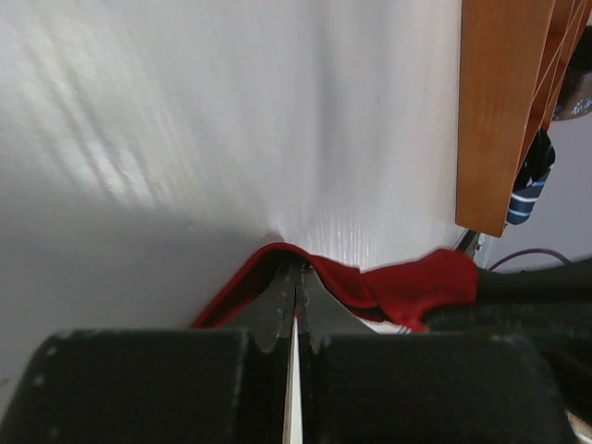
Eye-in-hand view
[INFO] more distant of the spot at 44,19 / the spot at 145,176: the spot at 145,176
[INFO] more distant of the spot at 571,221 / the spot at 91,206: the spot at 571,221
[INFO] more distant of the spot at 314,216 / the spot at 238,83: the spot at 314,216
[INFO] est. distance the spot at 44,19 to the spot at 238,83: 49 mm
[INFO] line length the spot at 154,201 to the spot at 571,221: 726 mm
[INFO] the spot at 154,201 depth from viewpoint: 96 mm
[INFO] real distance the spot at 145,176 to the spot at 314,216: 85 mm
